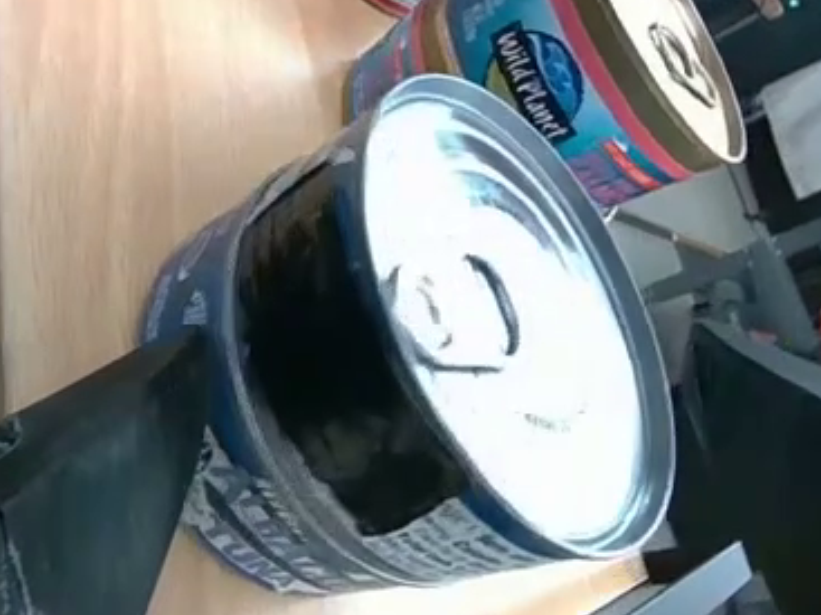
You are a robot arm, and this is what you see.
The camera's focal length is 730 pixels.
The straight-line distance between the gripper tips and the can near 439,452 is 2.0cm.
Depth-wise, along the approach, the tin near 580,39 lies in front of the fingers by 7.1cm.
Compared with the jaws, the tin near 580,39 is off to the right.
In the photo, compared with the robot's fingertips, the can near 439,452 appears lower.
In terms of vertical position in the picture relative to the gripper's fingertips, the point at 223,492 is further down.
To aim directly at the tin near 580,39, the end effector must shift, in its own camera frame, up.
